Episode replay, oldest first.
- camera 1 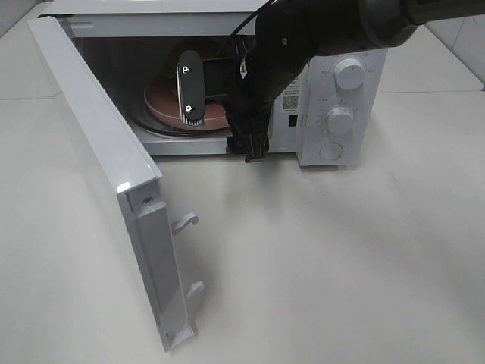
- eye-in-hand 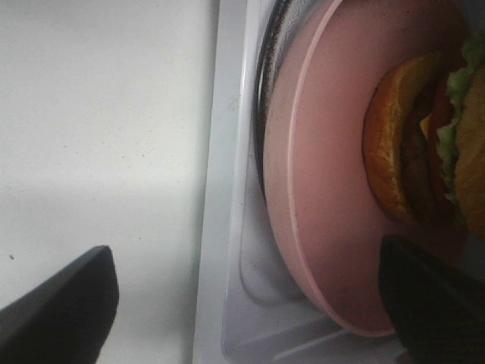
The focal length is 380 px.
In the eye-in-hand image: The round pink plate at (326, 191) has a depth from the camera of 8.5 in.
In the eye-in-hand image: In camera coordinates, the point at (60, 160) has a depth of 6.8 in.
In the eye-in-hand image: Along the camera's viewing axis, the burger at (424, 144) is 7.7 in out.
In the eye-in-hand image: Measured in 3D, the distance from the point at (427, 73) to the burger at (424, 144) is 1.9 in.
